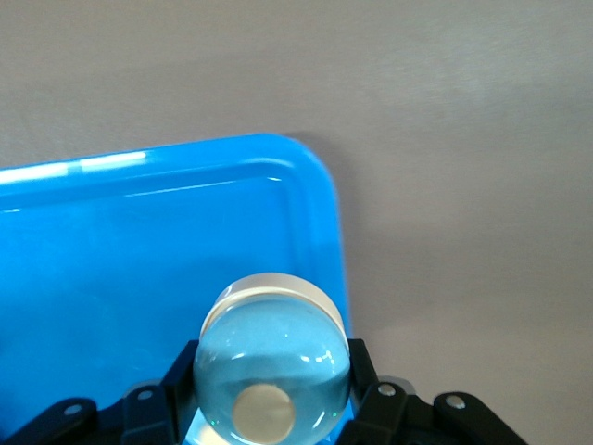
what is distance between the surface at (227,70) and the blue bell at pixel (271,372)
(in millimeters) Answer in a sentence. It comes to 159 millimeters.
Depth comparison between the blue bell at pixel (271,372) and the surface at (295,78): which is farther? Answer in a sentence. The farther one is the surface at (295,78).
How far does the surface at (195,120) sit from the surface at (44,133)? (in millimeters) Answer in a sentence. They're about 90 millimeters apart.
From where this photo was taken, how far away is the surface at (227,70)? (in millimeters) Tell me briefly. About 197 millimeters from the camera.
